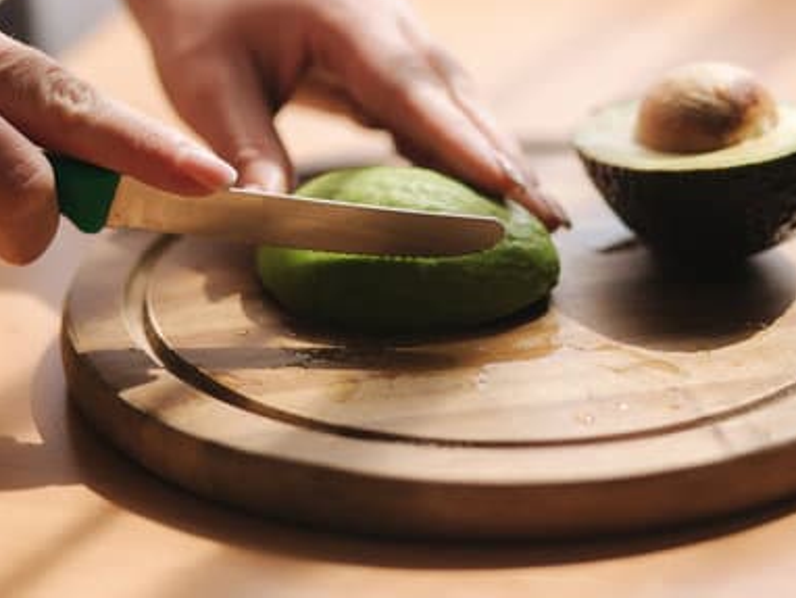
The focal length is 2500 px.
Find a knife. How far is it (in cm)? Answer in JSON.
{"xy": [249, 215], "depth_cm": 84.4}
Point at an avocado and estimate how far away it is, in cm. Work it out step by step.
Pixel: (405, 276)
Opposite edges: (257, 267), (557, 257)
Span in pixels = √((557 - 257)² + (267 - 257)²) = 300 px
Actual span ≈ 10.2 cm
Depth = focal length · actual span / span in pixels = 2500 · 10.2 / 300 = 85.0 cm
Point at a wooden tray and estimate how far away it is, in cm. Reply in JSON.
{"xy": [526, 382], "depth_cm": 81.5}
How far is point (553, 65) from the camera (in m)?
1.152
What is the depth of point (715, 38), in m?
1.179
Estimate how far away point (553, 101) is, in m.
1.109
